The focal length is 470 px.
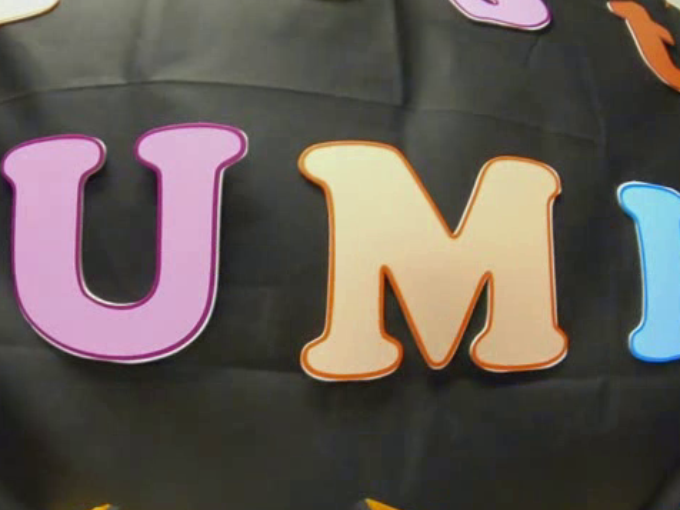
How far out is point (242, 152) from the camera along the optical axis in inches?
19.86

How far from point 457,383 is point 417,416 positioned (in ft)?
0.214

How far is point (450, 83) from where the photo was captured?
1.968 ft

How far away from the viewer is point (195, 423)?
0.485m

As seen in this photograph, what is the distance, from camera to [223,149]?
50.2 cm

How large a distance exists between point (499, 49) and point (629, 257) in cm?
39.1

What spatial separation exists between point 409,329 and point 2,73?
2.495ft

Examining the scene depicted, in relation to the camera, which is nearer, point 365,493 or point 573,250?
point 365,493

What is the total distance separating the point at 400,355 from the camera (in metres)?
0.508

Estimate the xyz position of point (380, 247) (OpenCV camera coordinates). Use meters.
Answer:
(0.047, -0.010, 0.523)

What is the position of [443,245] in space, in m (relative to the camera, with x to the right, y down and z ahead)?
(0.123, -0.015, 0.531)

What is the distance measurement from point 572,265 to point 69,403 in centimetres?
67.9

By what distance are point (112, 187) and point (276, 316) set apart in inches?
10.73

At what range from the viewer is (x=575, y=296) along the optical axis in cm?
53.9

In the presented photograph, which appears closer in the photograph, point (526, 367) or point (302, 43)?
point (526, 367)

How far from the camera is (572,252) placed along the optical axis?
0.546 m

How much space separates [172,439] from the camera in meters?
0.481

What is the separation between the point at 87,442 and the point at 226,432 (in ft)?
0.626

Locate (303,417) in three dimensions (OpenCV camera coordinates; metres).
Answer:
(-0.037, 0.213, 0.497)

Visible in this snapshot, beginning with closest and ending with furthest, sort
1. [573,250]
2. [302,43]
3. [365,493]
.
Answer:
[365,493]
[573,250]
[302,43]

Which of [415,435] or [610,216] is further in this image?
[610,216]

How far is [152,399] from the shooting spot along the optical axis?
48.2 centimetres

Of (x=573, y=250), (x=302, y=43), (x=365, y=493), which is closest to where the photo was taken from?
(x=365, y=493)
